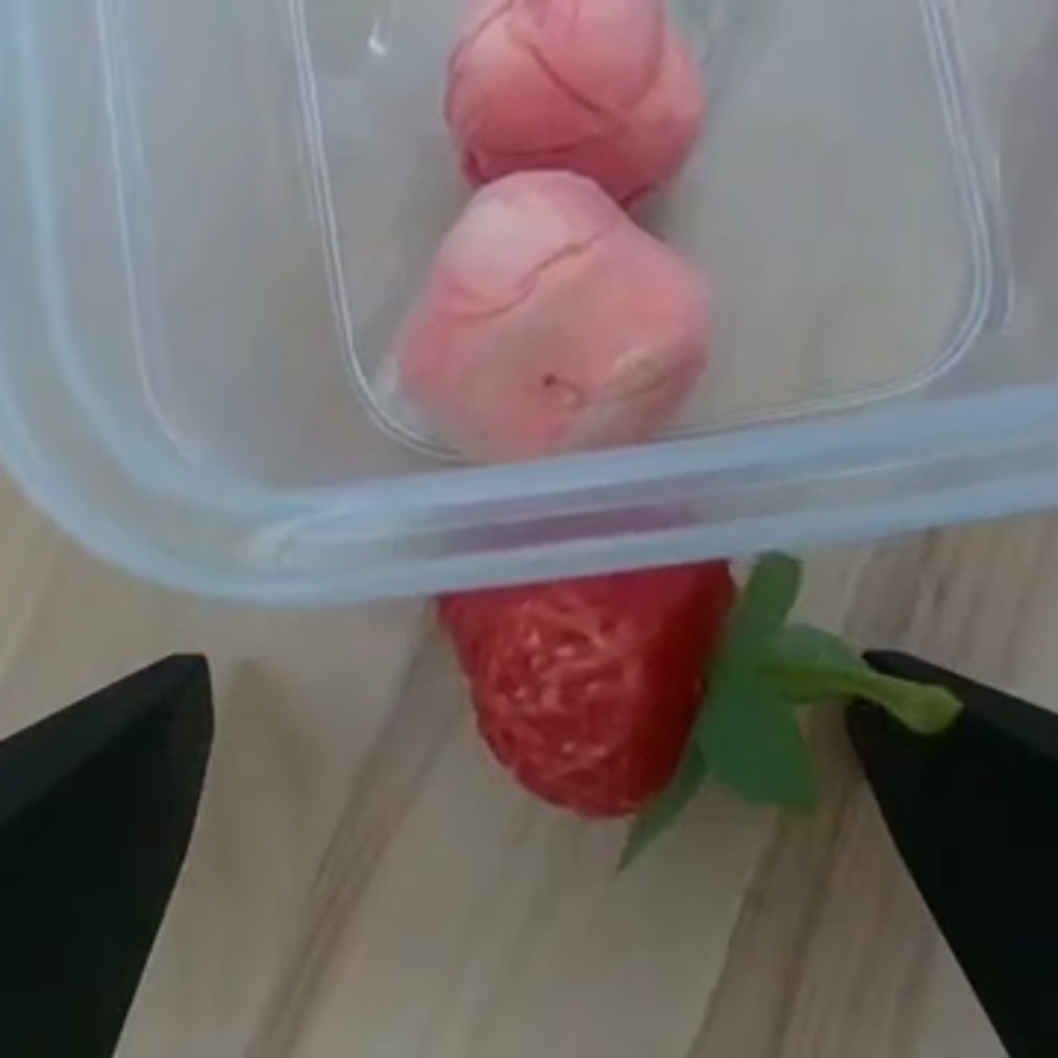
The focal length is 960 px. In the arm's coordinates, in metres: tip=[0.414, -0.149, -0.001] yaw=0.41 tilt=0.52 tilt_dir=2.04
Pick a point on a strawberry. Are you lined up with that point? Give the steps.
Strawberry: pixel (601, 683)
Spot straight below the gripper: (542, 704)
Error right in the picture: about 0.004 m
Error up in the picture: about 0.002 m
Picture right, in the arm's axes = (cos(yaw), sin(yaw)) = (cos(0.41), sin(0.41)) = (0.917, 0.399)
Picture up, in the arm's axes = (-sin(yaw), cos(yaw)) = (-0.399, 0.917)
Move = error right * picture right + error up * picture up = 0.004 * (0.917, 0.399) + 0.002 * (-0.399, 0.917) = (0.003, 0.003) m
Goal = tip + move = (0.414, -0.149) + (0.003, 0.003) = (0.417, -0.146) m
Distance to move = sqrt(0.003^2 + 0.003^2) = 0.004 m
Lined up (within 0.02 m)? 0.004 < 0.02, so yes
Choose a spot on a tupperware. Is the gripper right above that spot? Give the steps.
Tupperware: pixel (142, 483)
Spot straight below the gripper: (542, 704)
Error right in the picture: about -0.050 m
Error up in the picture: about 0.028 m
Picture right, in the arm's axes = (cos(yaw), sin(yaw)) = (cos(0.41), sin(0.41)) = (0.917, 0.399)
Picture up, in the arm's axes = (-sin(yaw), cos(yaw)) = (-0.399, 0.917)
Move = error right * picture right + error up * picture up = -0.050 * (0.917, 0.399) + 0.028 * (-0.399, 0.917) = (-0.057, 0.006) m
Goal = tip + move = (0.414, -0.149) + (-0.057, 0.006) = (0.357, -0.143) m
Distance to move = sqrt((-0.057)^2 + 0.006^2) = 0.057 m
Lined up (within 0.02 m)? 0.057 >= 0.02, so no
